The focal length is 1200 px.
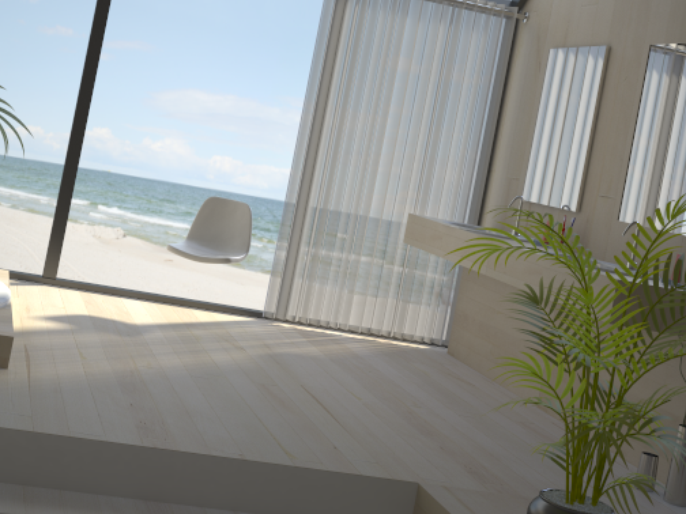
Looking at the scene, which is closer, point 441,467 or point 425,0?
point 441,467

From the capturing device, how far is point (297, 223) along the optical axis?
23.1 feet

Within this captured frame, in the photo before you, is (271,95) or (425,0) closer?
(425,0)

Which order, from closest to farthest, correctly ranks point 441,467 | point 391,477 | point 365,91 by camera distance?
point 391,477
point 441,467
point 365,91

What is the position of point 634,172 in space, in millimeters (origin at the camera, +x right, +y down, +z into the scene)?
(1386, -411, 5840)

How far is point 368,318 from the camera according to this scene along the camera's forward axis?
7.21 metres

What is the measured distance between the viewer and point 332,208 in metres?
7.08

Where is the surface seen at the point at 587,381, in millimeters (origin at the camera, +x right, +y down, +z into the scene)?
(628, 315, 3234)

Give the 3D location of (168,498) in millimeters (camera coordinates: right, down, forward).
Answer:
(-572, 779, 4022)

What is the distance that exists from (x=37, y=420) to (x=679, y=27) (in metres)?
3.43

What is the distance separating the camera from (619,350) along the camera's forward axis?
11.5ft

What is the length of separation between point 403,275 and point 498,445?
7.42 feet

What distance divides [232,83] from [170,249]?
11.0 metres

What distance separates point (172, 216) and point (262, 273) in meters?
1.52

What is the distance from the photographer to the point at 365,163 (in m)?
7.07

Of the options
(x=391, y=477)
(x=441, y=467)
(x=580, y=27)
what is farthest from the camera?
(x=580, y=27)

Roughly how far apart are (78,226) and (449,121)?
10.6m

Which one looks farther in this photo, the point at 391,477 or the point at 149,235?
the point at 149,235

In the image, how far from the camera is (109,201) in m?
16.9

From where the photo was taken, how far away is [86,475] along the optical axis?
155 inches

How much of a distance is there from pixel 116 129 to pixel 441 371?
1113 centimetres

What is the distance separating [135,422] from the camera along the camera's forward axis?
425 cm

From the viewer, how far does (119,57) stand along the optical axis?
54.8ft
